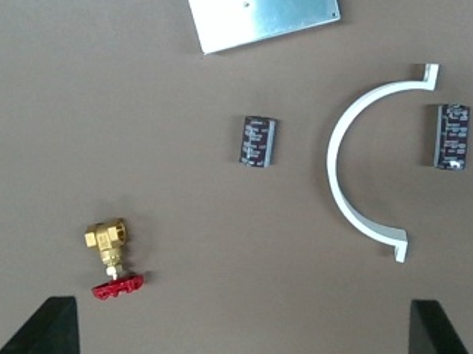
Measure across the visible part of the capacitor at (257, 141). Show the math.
Real span ≈ 4.9 cm
Opposite edges: (254, 167), (261, 117)
Span in pixels = sqrt((261 - 254)^2 + (167 - 117)^2) = 50 px
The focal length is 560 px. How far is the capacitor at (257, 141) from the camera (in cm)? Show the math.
Depth = focal length * real span / span in pixels = 560 * 4.9 / 50 = 54.9 cm
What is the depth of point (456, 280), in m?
0.59
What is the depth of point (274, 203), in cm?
58.2
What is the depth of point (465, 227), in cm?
58.2
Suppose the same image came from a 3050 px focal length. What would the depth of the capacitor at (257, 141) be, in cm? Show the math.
Depth = focal length * real span / span in pixels = 3050 * 4.9 / 50 = 298.9 cm
